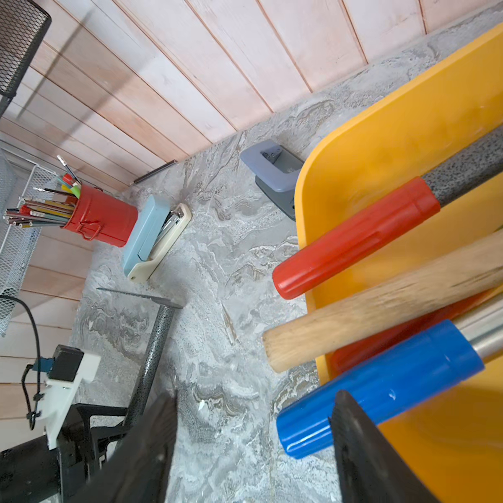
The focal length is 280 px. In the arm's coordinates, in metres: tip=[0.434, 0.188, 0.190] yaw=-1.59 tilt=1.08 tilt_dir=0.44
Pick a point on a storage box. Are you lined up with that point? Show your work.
Storage box: pixel (369, 143)
Where the gripper would land if it went straight down: (400, 400)
Offset right in the picture ≈ 0.026 m, after correcting for the viewing angle (in raw pixels, the point is left of the landing spot)
Offset up in the picture ≈ 0.186 m
Picture right, in the arm's axes = (cos(yaw), sin(yaw)) = (cos(-1.59), sin(-1.59)) = (-0.019, -1.000)
Picture up, in the arm's axes = (-sin(yaw), cos(yaw)) = (1.000, -0.019)
Move = offset right × picture right + offset up × picture up = 0.026 × (-0.019, -1.000) + 0.186 × (1.000, -0.019) = (0.186, -0.030) m
New position = tip + move = (0.434, 0.188) + (0.186, -0.030) = (0.620, 0.158) m
Length of the move = √(0.186² + (-0.030)²) = 0.188 m
Lined up (within 0.02 m)? 0.188 ≥ 0.02, so no
